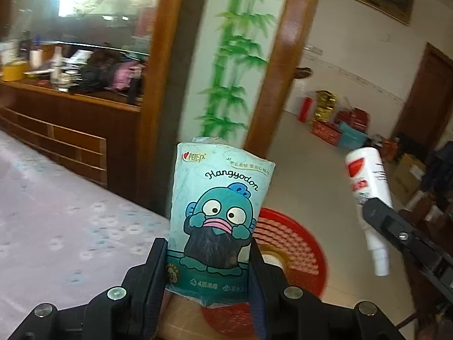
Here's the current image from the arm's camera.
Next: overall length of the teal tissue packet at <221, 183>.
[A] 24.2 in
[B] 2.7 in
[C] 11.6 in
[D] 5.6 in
[B] 2.7 in
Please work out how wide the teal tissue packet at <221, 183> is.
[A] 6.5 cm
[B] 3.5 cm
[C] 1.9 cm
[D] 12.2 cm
[B] 3.5 cm
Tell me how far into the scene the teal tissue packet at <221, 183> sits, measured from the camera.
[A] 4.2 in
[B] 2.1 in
[A] 4.2 in
